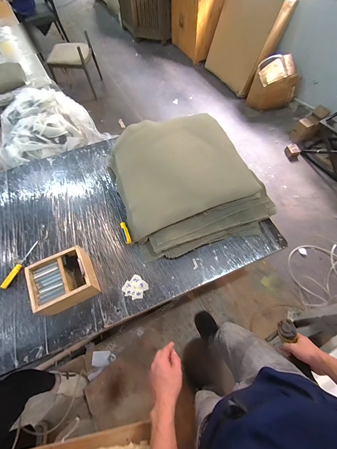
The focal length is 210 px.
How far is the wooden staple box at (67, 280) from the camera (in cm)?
85.4
